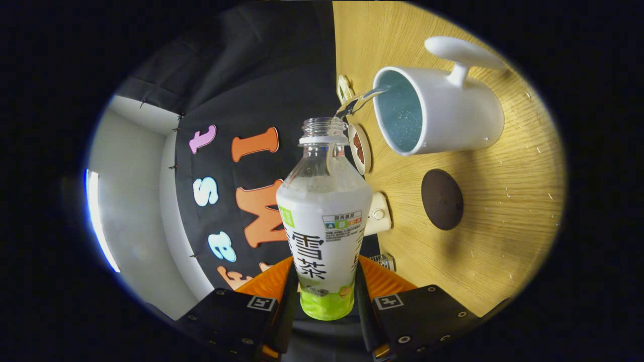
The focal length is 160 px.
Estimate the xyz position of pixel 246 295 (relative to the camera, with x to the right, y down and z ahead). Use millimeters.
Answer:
(-46, 72, 66)

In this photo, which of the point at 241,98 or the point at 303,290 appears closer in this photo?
the point at 303,290

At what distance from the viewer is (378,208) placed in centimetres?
39.6

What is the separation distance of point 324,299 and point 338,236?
79 mm

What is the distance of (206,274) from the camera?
2.783 ft

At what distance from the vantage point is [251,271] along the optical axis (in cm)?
76.7

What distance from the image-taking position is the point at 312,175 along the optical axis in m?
0.090

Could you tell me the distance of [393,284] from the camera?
86 millimetres

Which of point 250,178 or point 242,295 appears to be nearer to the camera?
point 242,295

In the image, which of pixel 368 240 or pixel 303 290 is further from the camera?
pixel 368 240

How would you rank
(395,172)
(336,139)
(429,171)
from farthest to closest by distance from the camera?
(395,172)
(429,171)
(336,139)

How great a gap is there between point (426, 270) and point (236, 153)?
37.26 inches

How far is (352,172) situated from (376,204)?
332 millimetres

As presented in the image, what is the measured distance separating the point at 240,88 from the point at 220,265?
1340 mm

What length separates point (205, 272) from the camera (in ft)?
2.780

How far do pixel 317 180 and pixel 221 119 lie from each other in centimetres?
108.3

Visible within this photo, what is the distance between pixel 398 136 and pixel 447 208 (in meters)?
0.150

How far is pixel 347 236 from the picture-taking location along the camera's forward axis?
0.091m

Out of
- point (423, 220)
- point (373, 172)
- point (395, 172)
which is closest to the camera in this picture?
point (423, 220)

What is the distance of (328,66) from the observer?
2.337ft

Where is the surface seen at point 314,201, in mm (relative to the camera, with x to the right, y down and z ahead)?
(-6, 8, 80)

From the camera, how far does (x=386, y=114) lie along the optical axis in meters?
0.101

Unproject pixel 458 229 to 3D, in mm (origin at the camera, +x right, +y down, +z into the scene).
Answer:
(165, 59, 151)
